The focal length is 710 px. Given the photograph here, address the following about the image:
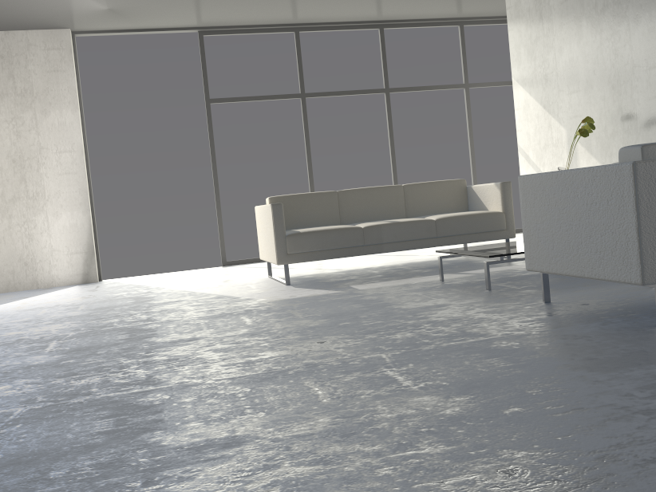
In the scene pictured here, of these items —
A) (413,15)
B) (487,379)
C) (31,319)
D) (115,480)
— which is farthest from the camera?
(413,15)

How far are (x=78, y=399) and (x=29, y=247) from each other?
16.5ft

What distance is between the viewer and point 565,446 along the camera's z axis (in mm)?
1476

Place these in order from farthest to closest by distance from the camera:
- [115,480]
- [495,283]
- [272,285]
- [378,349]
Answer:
[272,285] > [495,283] > [378,349] > [115,480]

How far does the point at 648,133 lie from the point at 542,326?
3211 millimetres

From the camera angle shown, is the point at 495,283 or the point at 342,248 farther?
the point at 342,248

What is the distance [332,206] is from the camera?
572cm

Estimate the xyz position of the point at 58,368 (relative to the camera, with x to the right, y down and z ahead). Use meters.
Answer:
(-1.08, 0.49, 2.82)

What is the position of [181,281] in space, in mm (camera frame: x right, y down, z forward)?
(-1275, 313, 6146)

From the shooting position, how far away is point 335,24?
25.0 feet

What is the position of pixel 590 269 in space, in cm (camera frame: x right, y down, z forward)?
(103, 9, 279)

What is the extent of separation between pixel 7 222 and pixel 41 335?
3464mm

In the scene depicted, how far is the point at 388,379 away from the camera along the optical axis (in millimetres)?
2162

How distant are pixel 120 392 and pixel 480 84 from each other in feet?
22.0

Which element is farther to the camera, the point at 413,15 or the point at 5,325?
the point at 413,15

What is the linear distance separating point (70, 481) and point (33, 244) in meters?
5.79

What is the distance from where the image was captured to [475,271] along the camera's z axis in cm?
480

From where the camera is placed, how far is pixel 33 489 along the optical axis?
1.52 m

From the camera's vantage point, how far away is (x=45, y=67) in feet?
22.3

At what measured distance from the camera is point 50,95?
6.83 meters

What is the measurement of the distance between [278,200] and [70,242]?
8.28 ft

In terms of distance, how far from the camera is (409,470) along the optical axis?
4.69 ft
